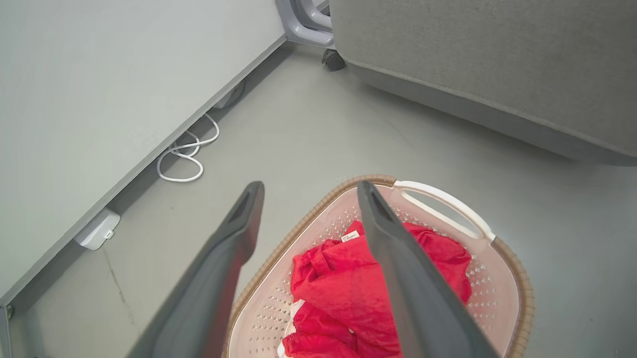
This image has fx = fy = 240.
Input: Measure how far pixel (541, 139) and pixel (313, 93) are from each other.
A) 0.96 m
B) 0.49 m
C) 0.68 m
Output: B) 0.49 m
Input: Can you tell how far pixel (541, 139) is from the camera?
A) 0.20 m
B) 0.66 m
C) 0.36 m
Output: C) 0.36 m
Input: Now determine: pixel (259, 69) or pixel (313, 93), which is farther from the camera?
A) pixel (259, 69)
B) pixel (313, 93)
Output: A) pixel (259, 69)
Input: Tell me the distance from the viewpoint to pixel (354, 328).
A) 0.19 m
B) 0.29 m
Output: B) 0.29 m
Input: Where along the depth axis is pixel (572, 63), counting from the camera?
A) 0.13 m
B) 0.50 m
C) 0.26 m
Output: C) 0.26 m
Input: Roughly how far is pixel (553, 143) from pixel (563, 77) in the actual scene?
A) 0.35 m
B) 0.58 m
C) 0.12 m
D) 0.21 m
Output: C) 0.12 m
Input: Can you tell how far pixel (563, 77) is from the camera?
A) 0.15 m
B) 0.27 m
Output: B) 0.27 m
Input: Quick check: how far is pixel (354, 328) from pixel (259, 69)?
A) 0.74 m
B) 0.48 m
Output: A) 0.74 m
